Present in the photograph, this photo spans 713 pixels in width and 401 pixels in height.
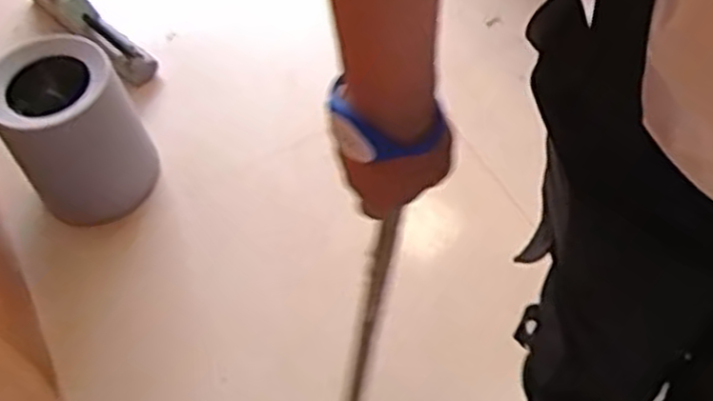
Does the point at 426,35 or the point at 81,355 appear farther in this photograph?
the point at 81,355

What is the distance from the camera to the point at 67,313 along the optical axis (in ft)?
3.942

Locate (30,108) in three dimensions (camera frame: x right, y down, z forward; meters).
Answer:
(-0.500, -0.144, 1.206)

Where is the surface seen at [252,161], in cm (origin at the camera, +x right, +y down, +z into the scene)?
(-18.7, -7.2, 139.3)

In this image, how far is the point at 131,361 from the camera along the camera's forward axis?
1187 mm

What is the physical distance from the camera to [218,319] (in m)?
1.236

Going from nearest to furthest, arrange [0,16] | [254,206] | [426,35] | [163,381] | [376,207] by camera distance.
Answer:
[426,35] → [376,207] → [163,381] → [254,206] → [0,16]

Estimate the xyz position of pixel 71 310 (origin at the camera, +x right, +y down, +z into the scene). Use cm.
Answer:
(-43.0, 16.4, 120.9)

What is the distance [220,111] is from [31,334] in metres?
0.509

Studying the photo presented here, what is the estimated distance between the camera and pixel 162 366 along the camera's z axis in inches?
46.80

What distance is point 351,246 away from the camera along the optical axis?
1.302 metres

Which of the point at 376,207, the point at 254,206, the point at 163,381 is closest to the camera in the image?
the point at 376,207

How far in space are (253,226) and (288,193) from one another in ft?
0.276

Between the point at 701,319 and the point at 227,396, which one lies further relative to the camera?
the point at 227,396

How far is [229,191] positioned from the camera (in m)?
1.370

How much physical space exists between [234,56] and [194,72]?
3.89 inches

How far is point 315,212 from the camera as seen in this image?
133.7 centimetres

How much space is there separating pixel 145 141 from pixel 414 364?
61.6 cm

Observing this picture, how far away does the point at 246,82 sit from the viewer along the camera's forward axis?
4.887ft

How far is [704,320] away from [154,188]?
3.302 ft

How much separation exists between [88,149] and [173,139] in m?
0.160

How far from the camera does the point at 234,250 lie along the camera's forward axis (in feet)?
4.296

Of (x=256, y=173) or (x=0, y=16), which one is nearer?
(x=256, y=173)
